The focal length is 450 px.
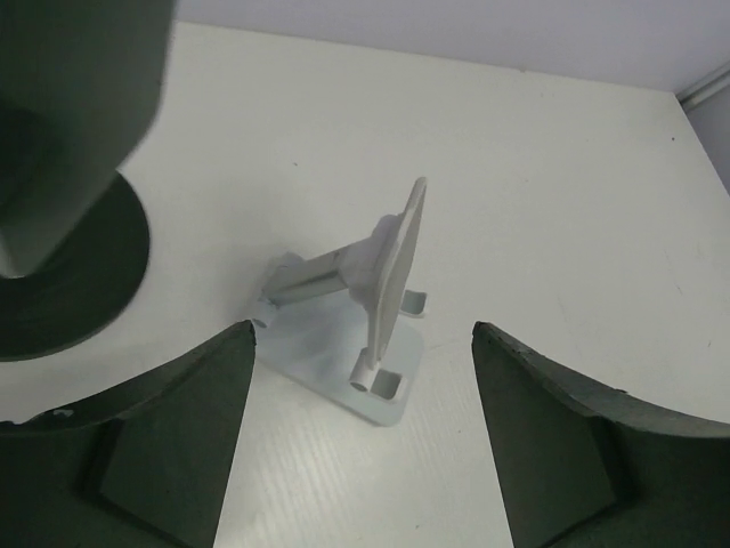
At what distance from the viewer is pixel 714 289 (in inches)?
21.20

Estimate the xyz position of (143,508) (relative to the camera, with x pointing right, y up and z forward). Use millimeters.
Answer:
(-40, -40, 79)

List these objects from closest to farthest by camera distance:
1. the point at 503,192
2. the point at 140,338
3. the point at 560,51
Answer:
the point at 140,338 → the point at 503,192 → the point at 560,51

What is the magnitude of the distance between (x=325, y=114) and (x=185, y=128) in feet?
0.34

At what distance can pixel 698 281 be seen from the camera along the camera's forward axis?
20.72 inches

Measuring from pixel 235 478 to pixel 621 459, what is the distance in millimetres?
200

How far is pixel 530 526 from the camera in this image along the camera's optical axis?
3.85 inches

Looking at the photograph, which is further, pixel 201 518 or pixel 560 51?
pixel 560 51

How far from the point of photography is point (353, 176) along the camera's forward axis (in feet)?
1.06

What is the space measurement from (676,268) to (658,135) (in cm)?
22.3

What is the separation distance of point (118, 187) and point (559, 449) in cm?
22.9

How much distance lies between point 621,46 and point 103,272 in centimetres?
57.6

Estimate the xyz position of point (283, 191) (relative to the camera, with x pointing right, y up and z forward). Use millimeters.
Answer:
(-55, 58, 290)

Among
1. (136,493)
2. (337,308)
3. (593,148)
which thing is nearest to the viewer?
(136,493)

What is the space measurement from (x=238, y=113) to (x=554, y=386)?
272 millimetres

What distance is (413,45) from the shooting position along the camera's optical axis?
1.286 ft

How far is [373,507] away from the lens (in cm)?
24.8

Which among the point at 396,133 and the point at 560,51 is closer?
the point at 396,133

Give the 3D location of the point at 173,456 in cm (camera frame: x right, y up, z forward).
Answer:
(-4.0, -3.6, 9.1)

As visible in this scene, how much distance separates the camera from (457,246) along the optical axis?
1.148 ft

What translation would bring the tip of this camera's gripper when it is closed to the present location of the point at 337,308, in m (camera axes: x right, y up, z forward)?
(-0.017, 0.000, 0.129)

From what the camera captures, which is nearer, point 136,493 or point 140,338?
point 136,493

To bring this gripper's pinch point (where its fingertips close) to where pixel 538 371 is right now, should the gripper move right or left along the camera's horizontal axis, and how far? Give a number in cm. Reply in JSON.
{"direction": "right", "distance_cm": 4.0}

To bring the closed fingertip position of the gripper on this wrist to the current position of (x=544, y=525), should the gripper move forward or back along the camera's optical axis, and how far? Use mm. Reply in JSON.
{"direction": "back", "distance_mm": 59}

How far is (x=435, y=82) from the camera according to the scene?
408 mm

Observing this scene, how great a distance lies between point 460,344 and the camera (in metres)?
0.32

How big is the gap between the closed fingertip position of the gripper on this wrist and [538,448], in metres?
0.07
